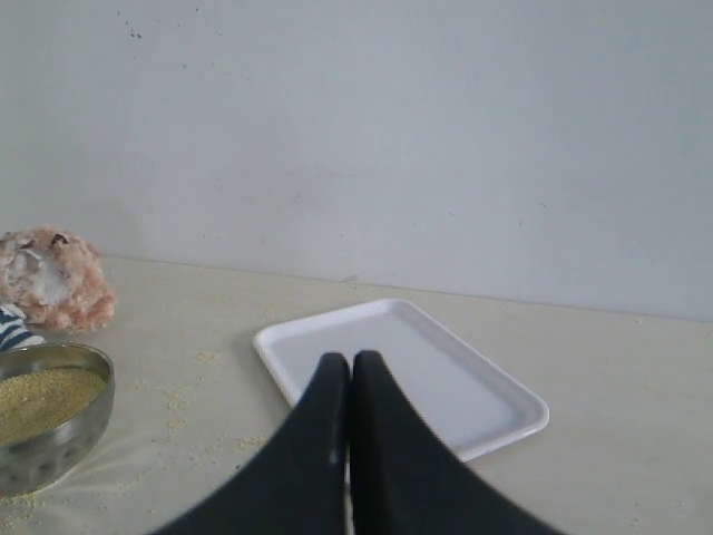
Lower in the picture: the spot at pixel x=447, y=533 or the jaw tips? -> The spot at pixel x=447, y=533.
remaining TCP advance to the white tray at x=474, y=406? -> 30.3cm.
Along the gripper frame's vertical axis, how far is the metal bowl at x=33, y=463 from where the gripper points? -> Down 19.2cm.
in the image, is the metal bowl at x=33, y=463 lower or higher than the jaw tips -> Lower.
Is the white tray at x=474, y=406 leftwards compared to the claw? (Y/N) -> N.
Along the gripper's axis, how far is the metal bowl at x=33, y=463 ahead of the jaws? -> 19.4cm.
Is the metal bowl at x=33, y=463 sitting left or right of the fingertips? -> Left.
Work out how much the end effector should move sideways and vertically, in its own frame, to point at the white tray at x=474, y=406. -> Right 11.0cm, down 23.1cm.
